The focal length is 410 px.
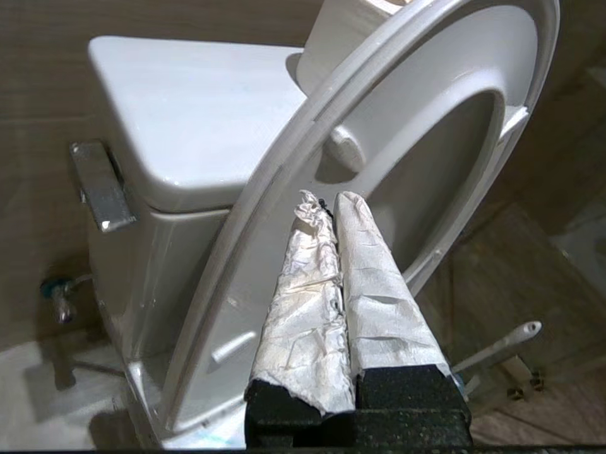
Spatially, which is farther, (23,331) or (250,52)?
(23,331)

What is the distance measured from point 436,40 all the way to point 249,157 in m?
0.144

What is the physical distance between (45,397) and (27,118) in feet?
2.044

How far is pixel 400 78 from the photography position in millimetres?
249

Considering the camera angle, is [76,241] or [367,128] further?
[76,241]

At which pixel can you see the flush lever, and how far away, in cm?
(100, 186), 29.0 cm

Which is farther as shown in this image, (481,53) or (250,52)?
(250,52)

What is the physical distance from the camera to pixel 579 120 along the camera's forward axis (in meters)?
0.719

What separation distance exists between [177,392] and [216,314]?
0.384 ft

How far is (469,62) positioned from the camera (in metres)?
0.279

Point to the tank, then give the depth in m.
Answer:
(190, 119), 0.298 m

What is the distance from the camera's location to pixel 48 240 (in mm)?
613

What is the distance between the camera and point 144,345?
41.8 centimetres

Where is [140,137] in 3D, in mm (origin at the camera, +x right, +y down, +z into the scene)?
(-109, -60, 270)

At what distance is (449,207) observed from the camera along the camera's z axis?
466 mm

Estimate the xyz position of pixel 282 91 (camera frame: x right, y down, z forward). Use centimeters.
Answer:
(-1.9, -12.4, 37.3)

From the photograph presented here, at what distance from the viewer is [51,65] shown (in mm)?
403

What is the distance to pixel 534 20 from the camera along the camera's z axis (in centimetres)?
29.8

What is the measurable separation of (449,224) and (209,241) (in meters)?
0.286
